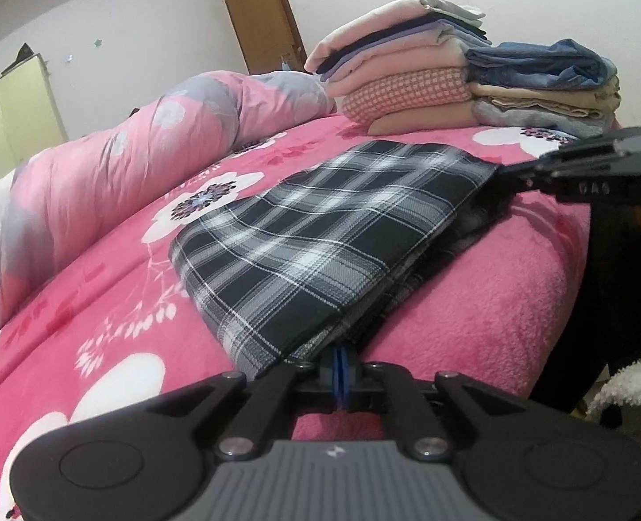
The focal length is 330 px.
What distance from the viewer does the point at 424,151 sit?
0.26 metres

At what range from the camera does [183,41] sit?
2.19m

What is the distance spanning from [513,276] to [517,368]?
5.8cm

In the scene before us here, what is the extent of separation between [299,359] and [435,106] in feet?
1.68

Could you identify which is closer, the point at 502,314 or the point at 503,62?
the point at 502,314

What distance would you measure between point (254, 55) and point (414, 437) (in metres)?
3.02

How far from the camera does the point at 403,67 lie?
47.4 centimetres

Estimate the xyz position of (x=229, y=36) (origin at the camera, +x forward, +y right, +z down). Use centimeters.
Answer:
(240.9, -84.1, -202.2)

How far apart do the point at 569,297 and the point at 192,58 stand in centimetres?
302.1

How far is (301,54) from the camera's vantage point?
2.00 meters

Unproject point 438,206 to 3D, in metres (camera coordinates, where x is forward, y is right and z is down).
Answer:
(0.190, 0.071, -0.033)

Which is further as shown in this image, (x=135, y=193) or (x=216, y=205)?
(x=135, y=193)

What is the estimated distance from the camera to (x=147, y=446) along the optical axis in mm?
52

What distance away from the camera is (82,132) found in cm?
192.8

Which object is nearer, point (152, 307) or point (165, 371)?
point (165, 371)

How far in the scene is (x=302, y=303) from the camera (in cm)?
15.7

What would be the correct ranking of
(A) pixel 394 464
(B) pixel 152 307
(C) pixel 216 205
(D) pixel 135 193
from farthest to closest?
(D) pixel 135 193 → (C) pixel 216 205 → (B) pixel 152 307 → (A) pixel 394 464

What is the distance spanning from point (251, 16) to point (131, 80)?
1092 mm

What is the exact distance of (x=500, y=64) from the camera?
0.37m

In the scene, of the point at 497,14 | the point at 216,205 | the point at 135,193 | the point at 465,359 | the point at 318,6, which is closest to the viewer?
the point at 465,359

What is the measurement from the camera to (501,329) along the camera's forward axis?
148 millimetres

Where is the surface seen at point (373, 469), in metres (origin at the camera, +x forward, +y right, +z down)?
(0.050, 0.009, 0.038)

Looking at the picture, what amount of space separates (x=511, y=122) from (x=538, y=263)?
1.117ft
